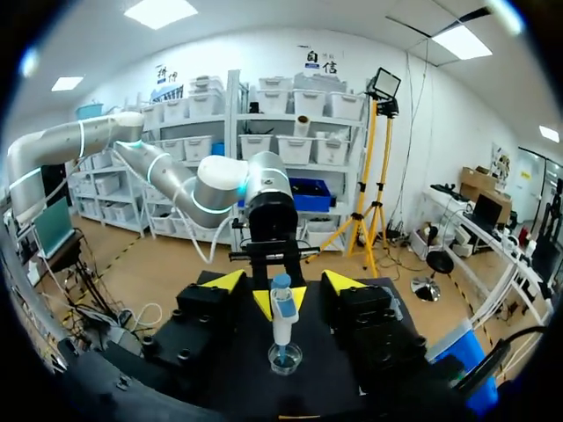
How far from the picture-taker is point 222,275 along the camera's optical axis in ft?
1.928

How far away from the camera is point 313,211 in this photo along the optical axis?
1.664 metres

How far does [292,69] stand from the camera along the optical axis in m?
1.667

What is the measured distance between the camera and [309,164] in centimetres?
155.7

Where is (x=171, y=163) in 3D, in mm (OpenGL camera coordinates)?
(-291, 106, -402)

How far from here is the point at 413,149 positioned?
190.6 cm

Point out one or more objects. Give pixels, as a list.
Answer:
- pipette [281,319]

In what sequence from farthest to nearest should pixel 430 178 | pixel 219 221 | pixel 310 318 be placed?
1. pixel 430 178
2. pixel 310 318
3. pixel 219 221

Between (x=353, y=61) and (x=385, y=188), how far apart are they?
1.625 m

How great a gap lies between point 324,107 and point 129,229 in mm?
3035

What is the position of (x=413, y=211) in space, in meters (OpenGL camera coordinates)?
(1.827, -0.084, -2.203)

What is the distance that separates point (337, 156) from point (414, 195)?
1.495 meters

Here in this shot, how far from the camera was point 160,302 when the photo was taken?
113.2 centimetres

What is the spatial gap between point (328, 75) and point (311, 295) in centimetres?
212.4

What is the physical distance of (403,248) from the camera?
6.633 feet

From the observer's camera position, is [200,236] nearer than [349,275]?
No

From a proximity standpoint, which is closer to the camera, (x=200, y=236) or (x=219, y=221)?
(x=219, y=221)

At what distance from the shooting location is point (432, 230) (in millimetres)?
1276
